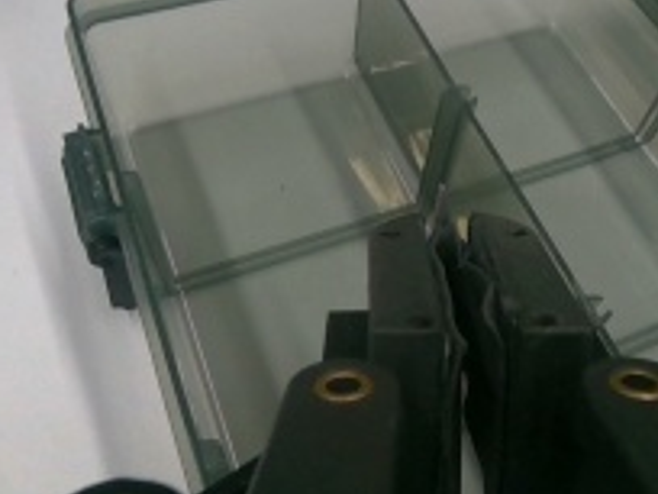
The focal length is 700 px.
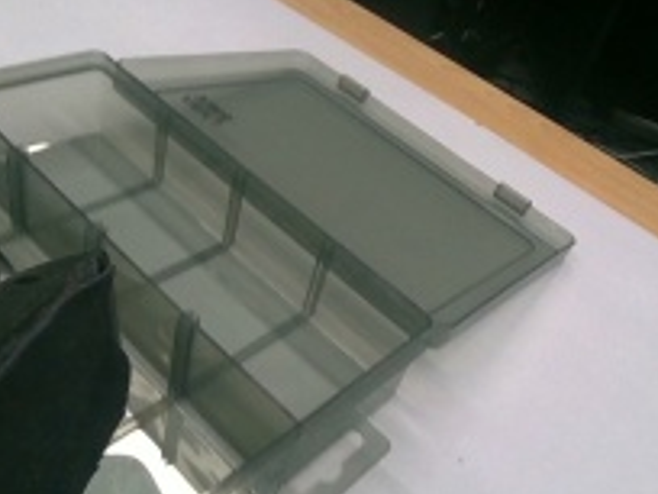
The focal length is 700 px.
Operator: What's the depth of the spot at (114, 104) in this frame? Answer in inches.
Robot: About 12.7 inches from the camera.
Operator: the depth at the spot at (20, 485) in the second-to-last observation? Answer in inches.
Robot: 5.4 inches from the camera.
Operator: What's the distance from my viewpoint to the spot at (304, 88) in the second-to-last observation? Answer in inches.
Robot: Estimated at 7.2 inches.
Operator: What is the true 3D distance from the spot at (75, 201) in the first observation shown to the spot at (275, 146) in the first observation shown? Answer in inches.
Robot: Close to 2.2 inches.
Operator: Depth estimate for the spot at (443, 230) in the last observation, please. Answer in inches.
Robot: Looks like 13.4 inches.
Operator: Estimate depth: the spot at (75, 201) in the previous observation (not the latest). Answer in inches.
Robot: It's roughly 5.2 inches from the lens.
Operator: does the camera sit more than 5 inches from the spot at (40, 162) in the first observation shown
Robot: yes
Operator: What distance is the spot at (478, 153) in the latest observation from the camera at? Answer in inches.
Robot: Its depth is about 16.0 inches.
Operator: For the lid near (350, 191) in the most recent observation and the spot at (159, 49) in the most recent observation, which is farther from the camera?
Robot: The spot at (159, 49) in the most recent observation, by depth.
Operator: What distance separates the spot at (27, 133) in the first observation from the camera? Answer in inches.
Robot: Maybe 6.9 inches.
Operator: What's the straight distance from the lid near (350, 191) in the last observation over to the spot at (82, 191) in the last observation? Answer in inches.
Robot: 4.8 inches
